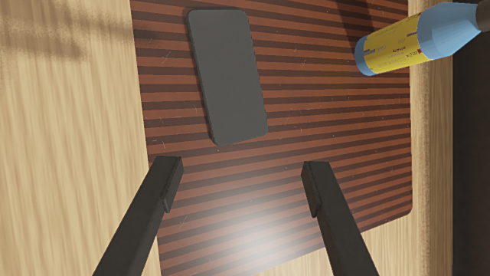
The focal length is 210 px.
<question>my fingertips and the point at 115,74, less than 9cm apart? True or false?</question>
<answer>false</answer>
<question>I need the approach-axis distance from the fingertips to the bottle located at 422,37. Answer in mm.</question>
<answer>~179mm</answer>
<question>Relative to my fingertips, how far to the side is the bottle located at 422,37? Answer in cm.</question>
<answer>right: 19.9cm</answer>
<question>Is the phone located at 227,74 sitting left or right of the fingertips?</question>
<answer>left</answer>
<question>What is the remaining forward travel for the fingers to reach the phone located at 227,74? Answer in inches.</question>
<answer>~5.7in</answer>
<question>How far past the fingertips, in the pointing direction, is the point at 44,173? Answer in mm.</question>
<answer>~41mm</answer>
